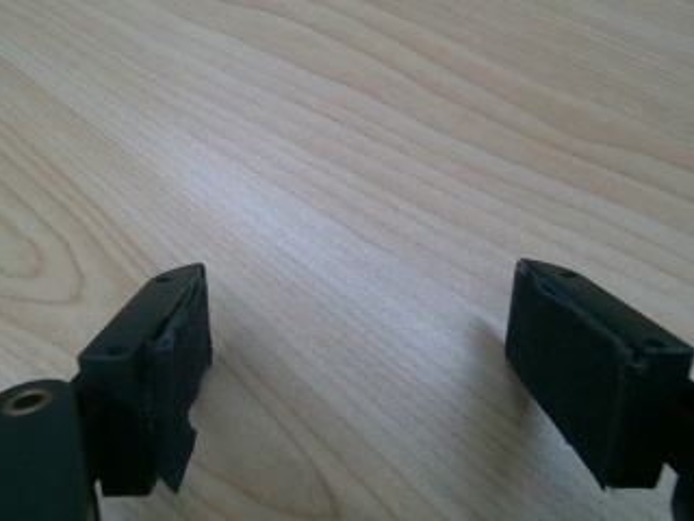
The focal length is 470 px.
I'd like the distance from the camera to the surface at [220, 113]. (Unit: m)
0.142 meters
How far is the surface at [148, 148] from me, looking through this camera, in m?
0.134 meters
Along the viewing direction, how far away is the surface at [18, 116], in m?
0.139 meters
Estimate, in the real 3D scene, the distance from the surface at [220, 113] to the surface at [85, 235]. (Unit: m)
0.054 meters
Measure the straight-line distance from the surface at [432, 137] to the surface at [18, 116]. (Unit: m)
0.127 meters
